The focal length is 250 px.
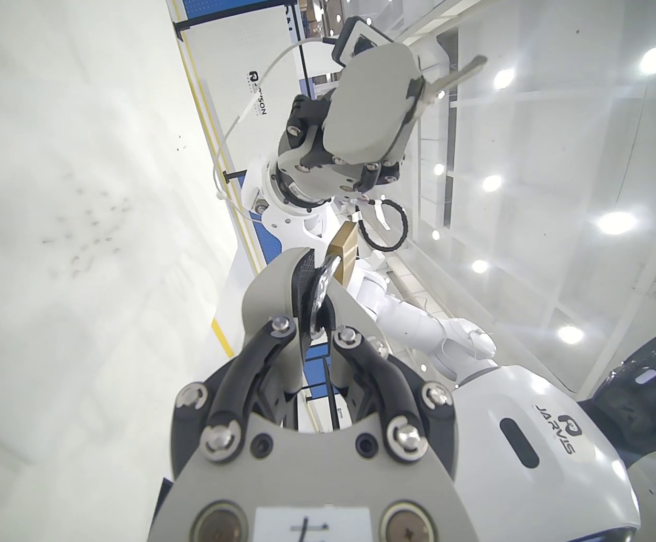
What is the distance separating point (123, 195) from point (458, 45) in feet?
20.045

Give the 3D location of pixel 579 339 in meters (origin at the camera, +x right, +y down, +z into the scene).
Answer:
(3.702, 1.011, 3.532)

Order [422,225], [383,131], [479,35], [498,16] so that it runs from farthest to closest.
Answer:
[422,225] → [479,35] → [498,16] → [383,131]

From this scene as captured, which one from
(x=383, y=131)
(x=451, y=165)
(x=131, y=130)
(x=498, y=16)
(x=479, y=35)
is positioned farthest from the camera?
(x=451, y=165)

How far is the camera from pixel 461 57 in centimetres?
423.1

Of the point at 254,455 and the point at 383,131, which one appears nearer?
the point at 254,455

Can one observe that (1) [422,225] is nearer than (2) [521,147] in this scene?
No

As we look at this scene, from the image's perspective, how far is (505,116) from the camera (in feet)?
12.213

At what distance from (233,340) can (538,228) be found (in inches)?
179.88

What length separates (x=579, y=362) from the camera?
363.1cm

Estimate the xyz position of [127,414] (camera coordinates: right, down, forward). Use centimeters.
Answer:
(-18.1, 13.0, 20.9)

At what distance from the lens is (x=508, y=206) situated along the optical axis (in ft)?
13.716

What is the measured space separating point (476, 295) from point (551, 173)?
2.753 m

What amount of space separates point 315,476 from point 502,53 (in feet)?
17.366

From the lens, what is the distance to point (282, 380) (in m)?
0.101

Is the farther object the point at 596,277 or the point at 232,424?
the point at 596,277

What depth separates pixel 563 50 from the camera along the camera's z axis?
8.882 ft

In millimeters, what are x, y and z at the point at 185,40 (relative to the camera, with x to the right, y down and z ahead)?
(-1234, -1991, 1994)

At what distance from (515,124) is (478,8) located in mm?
1820

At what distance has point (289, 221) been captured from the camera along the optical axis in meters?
0.347

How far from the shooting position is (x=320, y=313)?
0.133 m

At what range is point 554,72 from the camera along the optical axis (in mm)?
2906

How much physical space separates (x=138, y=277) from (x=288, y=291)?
0.231 metres
